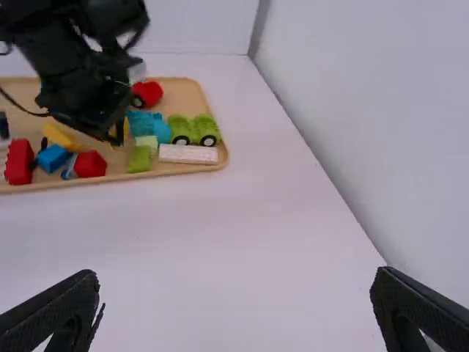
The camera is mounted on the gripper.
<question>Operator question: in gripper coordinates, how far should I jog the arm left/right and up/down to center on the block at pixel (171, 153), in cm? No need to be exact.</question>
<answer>left: 11 cm, down: 9 cm</answer>
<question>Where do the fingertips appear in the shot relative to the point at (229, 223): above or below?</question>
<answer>below</answer>
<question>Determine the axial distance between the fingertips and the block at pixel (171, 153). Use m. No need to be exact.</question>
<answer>0.37 m</answer>
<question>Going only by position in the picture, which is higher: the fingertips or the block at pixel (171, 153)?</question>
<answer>the block at pixel (171, 153)</answer>
